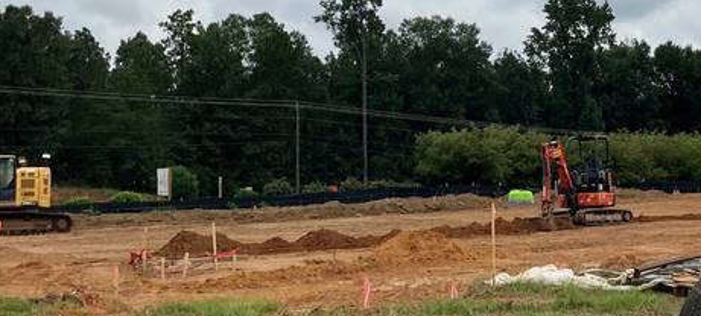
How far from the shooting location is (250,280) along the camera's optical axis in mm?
21129

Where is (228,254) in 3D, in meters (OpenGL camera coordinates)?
(-2.88, -2.31, -29.39)

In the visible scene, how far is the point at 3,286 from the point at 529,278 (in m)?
10.5

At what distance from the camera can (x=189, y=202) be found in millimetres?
52439

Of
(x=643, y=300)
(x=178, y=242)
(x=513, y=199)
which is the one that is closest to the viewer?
(x=643, y=300)

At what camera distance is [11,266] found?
26965 millimetres

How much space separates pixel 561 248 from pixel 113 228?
19.8 metres

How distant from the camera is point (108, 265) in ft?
89.8

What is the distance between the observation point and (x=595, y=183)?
38570 millimetres

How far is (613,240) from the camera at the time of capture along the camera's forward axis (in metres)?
31.6

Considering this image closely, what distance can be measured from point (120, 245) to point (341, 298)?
20703mm

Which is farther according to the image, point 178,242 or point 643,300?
point 178,242

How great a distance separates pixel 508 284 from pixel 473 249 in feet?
44.7

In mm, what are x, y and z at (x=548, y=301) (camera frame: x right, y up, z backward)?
(2097, -1524, -12746)

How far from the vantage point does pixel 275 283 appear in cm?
2059

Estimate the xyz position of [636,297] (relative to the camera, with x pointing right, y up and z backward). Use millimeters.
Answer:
(3050, -1485, -12754)

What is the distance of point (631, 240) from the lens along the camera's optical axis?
101 ft

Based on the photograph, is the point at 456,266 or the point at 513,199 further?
the point at 513,199

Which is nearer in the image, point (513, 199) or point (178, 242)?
point (178, 242)

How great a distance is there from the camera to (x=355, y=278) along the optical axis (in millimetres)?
20980

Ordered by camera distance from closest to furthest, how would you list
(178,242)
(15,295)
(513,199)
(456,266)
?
(15,295) < (456,266) < (178,242) < (513,199)

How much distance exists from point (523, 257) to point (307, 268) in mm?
5175

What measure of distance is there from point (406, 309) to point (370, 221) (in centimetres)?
3479
